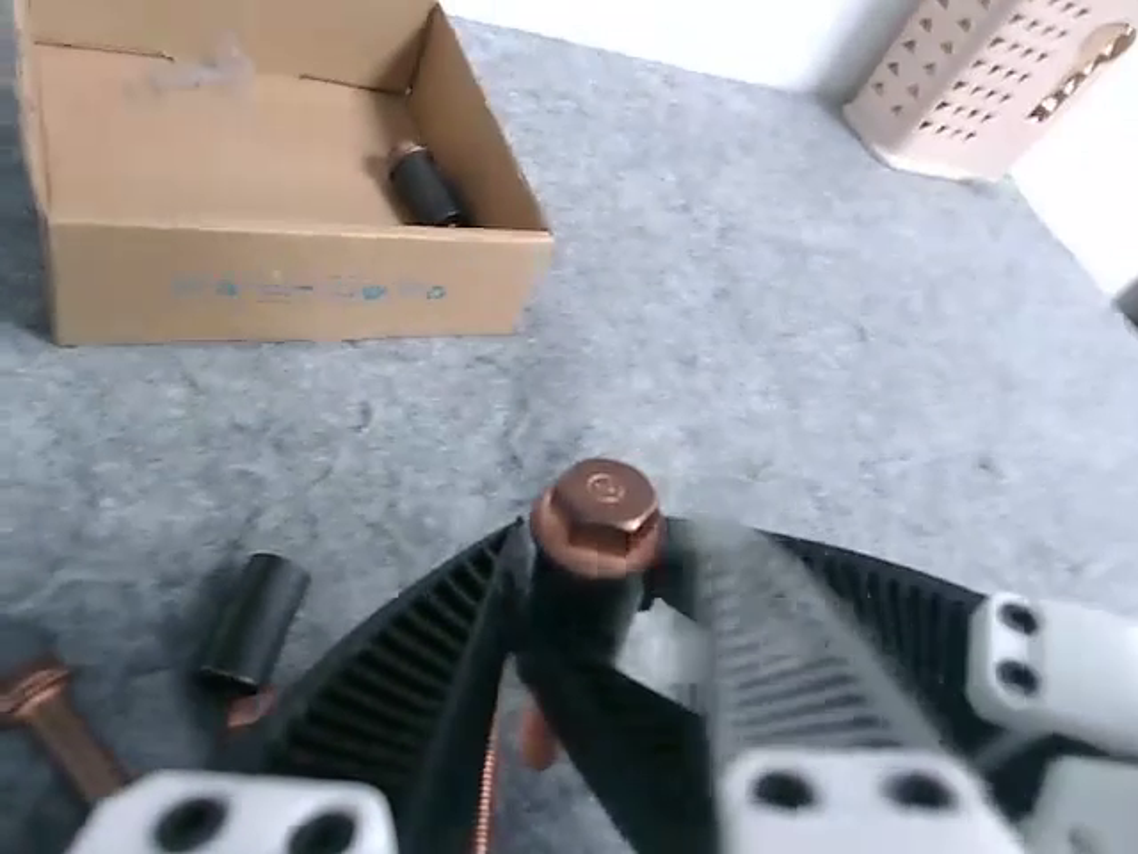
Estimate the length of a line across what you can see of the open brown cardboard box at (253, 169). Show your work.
Actual span ≈ 15.5 cm
Endpoints: (30, 173), (518, 165)
Span in pixels = √((518 − 30)² + (173 − 165)²) = 488 px
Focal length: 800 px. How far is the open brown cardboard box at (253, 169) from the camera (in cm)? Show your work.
Depth = focal length × actual span / span in pixels = 800 × 15.5 / 488 = 25.4 cm
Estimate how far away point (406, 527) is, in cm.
24.7
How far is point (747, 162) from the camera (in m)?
0.47
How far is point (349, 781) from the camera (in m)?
0.08
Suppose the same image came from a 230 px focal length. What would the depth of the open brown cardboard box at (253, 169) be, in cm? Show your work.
Depth = focal length × actual span / span in pixels = 230 × 15.5 / 488 = 7.3 cm
